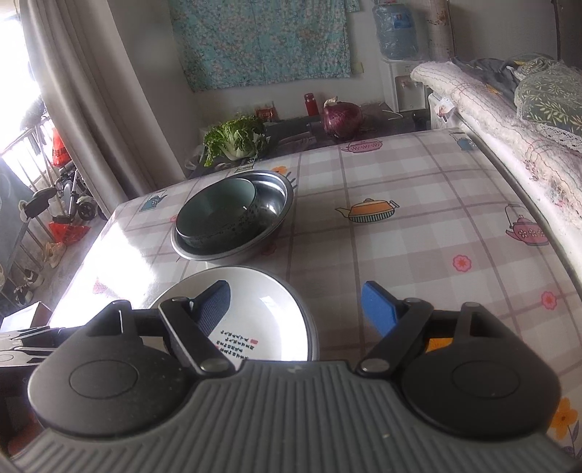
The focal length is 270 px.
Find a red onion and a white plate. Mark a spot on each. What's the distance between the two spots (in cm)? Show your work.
Red onion: at (342, 119), depth ~ 55.9 cm
White plate: at (265, 322), depth ~ 23.2 cm
Gap across the image ~ 34.1 cm
Depth gap = 55.9 - 23.2 = 32.7 cm
Total distance = sqrt(gap across the image**2 + depth gap**2) = sqrt(34.1**2 + 32.7**2) = 47.2 cm
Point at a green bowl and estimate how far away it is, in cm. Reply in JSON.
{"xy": [211, 209], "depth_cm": 36.5}
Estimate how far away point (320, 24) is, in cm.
150.5
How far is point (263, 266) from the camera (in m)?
0.310
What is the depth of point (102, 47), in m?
1.082
